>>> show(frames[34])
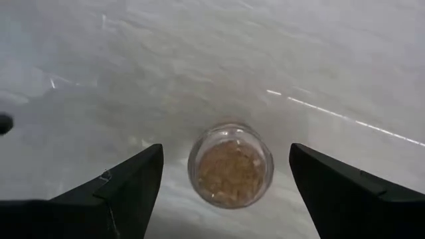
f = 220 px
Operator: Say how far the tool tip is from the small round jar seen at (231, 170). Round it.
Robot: 0.01 meters
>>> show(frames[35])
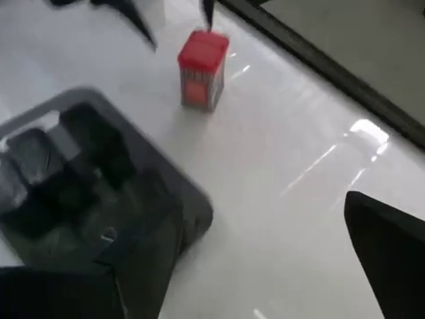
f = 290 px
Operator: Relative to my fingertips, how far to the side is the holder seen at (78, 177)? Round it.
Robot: left: 0.16 meters
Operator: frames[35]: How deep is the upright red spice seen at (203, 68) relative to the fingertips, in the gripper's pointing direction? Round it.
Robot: 0.24 meters
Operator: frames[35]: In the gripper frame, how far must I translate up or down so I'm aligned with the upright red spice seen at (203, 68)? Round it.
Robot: up: 0.04 meters
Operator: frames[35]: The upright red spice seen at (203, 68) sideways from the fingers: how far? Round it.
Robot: left: 0.06 meters
